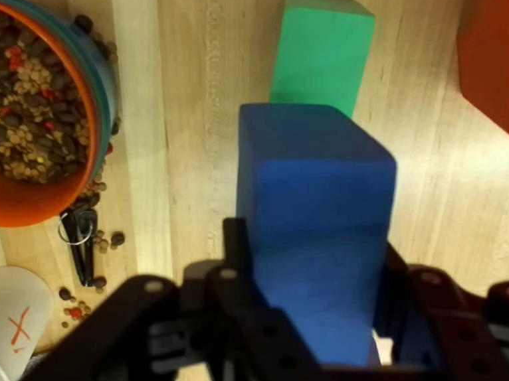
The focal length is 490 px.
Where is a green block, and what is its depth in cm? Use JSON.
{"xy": [327, 25], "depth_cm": 19.4}
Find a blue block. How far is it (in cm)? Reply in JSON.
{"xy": [317, 170], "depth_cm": 12.3}
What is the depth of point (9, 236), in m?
0.366
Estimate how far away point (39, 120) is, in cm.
27.0
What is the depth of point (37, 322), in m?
0.357
